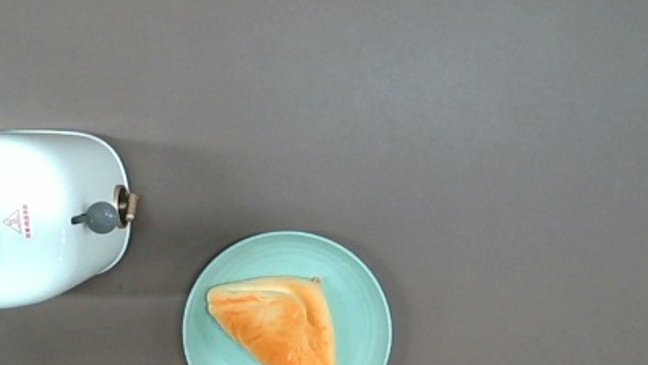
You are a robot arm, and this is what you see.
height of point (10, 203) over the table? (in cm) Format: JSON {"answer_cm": 16.2}
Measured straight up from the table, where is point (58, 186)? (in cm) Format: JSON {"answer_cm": 15.3}
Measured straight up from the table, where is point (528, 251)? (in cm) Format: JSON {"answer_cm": 0.0}
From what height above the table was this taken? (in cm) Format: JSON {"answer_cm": 59.9}
